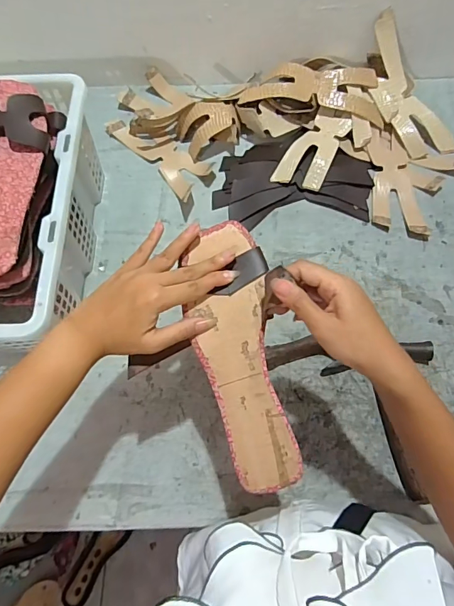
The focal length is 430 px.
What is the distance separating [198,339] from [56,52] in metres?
0.622

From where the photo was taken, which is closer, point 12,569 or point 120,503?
point 120,503

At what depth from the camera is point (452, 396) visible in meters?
0.534

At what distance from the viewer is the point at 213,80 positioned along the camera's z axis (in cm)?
73.4

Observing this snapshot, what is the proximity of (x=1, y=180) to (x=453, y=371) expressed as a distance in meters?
0.581

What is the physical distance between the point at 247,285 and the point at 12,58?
649 millimetres

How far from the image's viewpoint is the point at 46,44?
2.364 feet

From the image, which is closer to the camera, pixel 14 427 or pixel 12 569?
pixel 14 427

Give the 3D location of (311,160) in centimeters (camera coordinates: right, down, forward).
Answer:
(13.0, -21.7, 63.7)

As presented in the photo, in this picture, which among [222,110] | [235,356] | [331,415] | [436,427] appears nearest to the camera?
[436,427]

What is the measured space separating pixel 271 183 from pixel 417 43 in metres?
0.336

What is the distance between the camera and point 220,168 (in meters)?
0.678

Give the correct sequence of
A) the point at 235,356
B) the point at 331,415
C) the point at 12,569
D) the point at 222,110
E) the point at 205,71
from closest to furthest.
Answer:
the point at 235,356 → the point at 331,415 → the point at 222,110 → the point at 205,71 → the point at 12,569

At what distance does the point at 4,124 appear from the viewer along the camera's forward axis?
0.478 metres

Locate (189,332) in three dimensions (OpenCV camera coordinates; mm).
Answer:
(-32, 26, 392)

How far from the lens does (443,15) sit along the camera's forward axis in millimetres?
616

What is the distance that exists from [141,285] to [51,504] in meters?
0.307

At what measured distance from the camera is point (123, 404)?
1.847 ft

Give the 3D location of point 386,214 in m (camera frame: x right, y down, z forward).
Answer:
(0.239, -0.132, 0.623)

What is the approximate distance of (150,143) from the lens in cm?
71.3

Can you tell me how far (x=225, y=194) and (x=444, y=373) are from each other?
0.401 m

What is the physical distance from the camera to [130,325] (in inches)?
14.94

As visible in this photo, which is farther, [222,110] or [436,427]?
[222,110]
